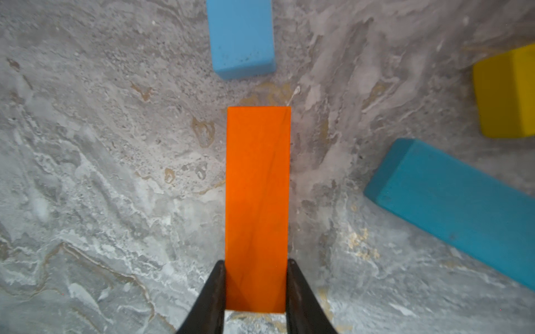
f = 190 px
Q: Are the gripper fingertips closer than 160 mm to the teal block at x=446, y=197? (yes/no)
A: Yes
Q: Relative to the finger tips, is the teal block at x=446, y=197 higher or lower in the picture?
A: Higher
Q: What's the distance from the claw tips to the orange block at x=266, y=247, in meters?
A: 0.021 m
